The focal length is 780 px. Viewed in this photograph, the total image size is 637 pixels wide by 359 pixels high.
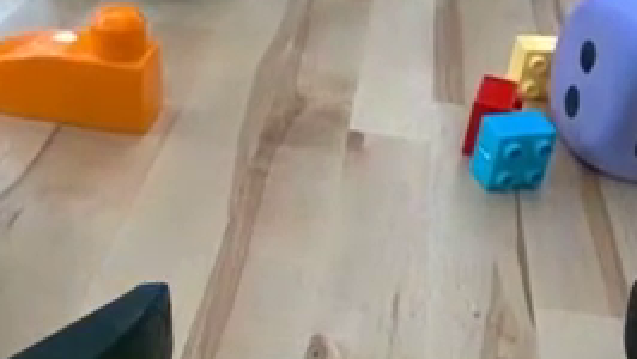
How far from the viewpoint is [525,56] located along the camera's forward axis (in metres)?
0.440

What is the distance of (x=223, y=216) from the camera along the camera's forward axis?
0.340 meters

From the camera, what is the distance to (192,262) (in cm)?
31.6

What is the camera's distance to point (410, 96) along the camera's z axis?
0.439 metres

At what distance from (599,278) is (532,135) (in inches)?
2.88

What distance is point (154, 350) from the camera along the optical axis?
9.8cm

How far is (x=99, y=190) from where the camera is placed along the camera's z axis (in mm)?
348

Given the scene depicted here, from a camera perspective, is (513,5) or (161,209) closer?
(161,209)

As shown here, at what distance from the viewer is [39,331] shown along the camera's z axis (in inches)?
11.02

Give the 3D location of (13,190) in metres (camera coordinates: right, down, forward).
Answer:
(-0.134, 0.005, 0.342)

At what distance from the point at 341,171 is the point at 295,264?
7.2 cm

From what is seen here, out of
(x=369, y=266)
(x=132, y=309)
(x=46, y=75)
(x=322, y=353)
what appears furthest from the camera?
(x=46, y=75)

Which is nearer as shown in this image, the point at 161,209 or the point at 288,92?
the point at 161,209

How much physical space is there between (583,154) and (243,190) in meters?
0.174

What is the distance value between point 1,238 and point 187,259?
0.076m

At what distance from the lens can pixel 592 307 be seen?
0.315 metres

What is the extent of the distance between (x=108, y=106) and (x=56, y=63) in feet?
0.102

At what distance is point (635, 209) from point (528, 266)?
0.080 metres

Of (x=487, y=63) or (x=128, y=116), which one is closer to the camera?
(x=128, y=116)

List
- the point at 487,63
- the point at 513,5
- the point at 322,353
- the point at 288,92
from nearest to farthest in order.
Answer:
the point at 322,353 → the point at 288,92 → the point at 487,63 → the point at 513,5

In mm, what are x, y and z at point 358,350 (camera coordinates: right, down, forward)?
(15, 63, 286)

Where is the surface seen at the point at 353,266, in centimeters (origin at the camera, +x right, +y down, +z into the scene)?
(1.4, 3.6, 32.1)

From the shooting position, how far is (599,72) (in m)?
0.376
